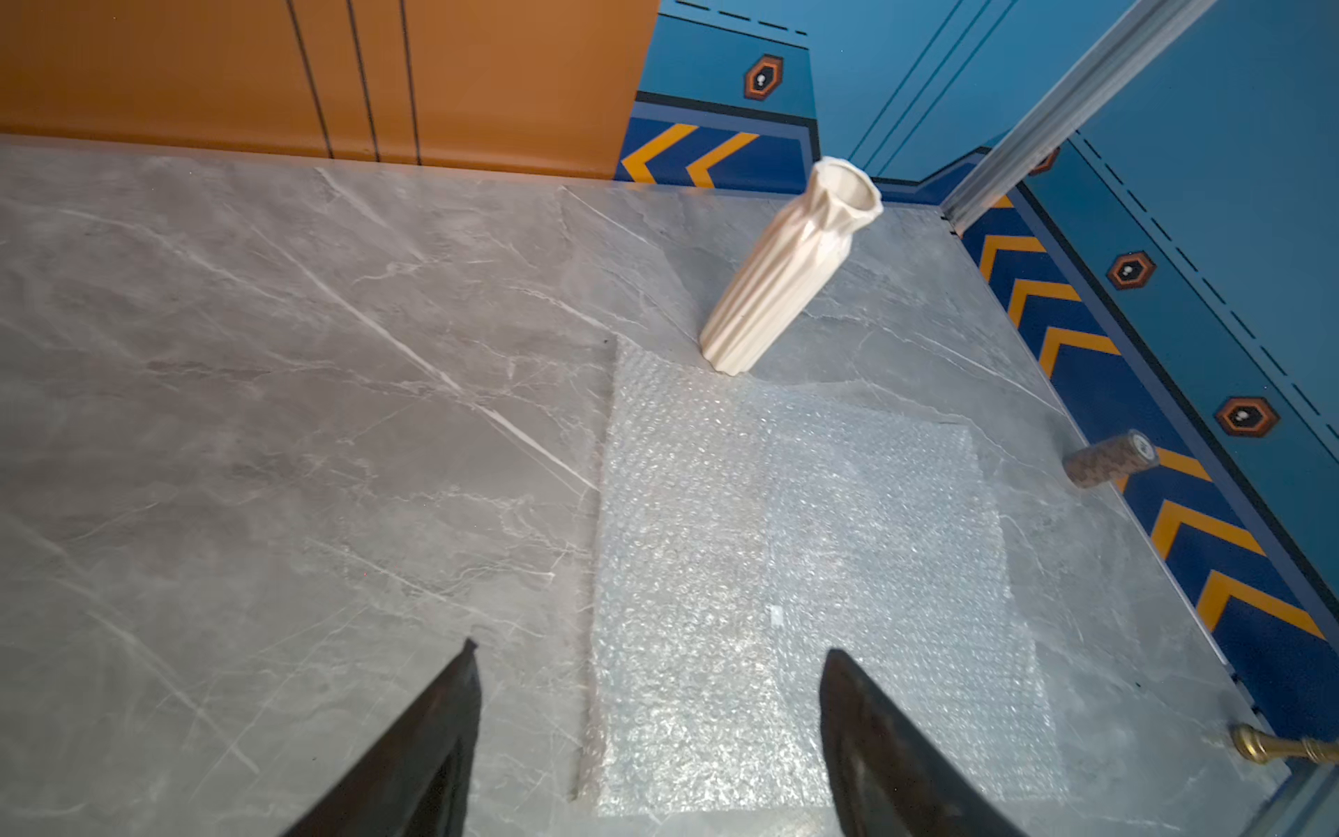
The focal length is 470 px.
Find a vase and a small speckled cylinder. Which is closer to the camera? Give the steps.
Vase: pixel (790, 268), depth ≈ 33.8 cm
Small speckled cylinder: pixel (1107, 460), depth ≈ 52.0 cm
Comparison: 33.8 < 52.0
Answer: vase
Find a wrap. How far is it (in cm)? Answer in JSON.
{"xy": [797, 564], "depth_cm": 38.0}
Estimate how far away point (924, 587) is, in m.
0.410
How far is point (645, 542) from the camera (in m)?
0.347
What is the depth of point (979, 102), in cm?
57.3
